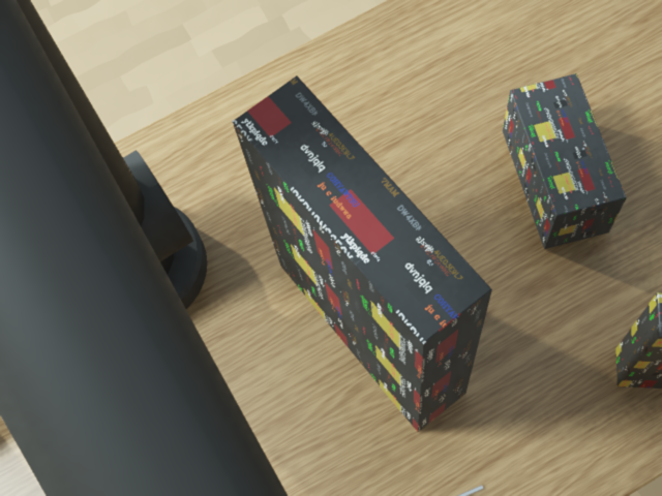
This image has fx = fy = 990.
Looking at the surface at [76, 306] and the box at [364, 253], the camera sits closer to the surface at [76, 306].
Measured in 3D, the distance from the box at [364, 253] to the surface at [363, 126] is 390mm.
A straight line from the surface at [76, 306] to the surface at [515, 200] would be 715mm long.
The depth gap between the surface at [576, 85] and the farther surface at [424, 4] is 142mm.
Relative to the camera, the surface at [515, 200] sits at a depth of 976mm.
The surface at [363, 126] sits 1018mm from the camera.
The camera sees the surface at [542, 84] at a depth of 927mm.
